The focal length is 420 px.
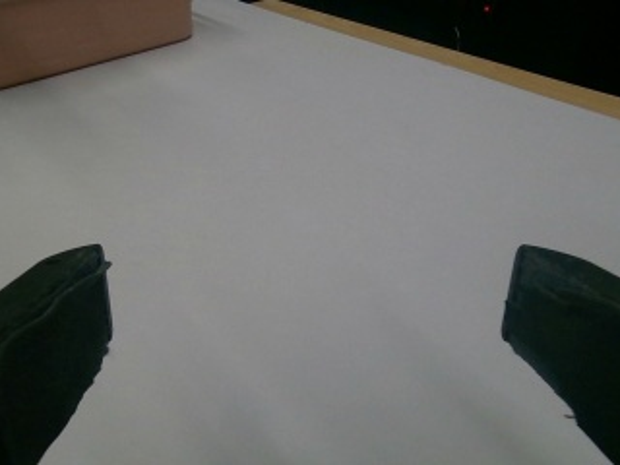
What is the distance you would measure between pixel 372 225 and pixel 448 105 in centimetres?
17.7

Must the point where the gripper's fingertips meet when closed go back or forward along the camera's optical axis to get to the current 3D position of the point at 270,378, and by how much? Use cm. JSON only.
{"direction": "forward", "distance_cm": 6.1}

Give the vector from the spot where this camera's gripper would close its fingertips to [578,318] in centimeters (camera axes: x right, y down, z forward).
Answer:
(4.7, 0.8, -3.7)

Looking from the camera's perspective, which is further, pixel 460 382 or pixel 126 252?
pixel 126 252

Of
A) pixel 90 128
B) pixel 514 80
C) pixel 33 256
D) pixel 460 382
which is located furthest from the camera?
pixel 514 80

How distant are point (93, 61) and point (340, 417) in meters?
0.416

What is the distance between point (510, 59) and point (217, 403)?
64.75 inches

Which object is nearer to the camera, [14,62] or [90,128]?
[90,128]

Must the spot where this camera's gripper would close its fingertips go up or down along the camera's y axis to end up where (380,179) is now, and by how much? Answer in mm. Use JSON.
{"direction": "up", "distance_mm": 42}

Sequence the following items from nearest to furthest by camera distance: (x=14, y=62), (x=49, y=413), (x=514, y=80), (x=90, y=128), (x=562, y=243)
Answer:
1. (x=49, y=413)
2. (x=562, y=243)
3. (x=90, y=128)
4. (x=14, y=62)
5. (x=514, y=80)

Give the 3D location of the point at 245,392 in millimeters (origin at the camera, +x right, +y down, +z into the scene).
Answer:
(-26, 65, 169)

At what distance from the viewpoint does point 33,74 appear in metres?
0.375

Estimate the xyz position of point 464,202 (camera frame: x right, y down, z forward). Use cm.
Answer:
(9.4, -1.8, 26.9)

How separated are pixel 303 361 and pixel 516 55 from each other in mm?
1606

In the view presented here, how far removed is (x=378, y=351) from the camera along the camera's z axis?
0.186m

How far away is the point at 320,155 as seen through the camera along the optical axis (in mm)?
302

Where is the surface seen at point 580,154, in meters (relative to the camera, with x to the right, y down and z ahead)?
(0.190, -0.056, 0.315)

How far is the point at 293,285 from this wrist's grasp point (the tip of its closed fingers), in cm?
10.1

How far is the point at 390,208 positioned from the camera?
0.858 ft

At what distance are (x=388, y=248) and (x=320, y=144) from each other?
0.114 m

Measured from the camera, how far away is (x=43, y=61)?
375 mm

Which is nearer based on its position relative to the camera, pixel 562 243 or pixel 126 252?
pixel 126 252

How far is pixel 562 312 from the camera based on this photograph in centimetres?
7.9

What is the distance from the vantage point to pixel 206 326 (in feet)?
0.625

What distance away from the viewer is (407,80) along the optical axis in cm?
40.5

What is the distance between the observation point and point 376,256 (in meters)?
0.230

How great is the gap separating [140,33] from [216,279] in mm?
342
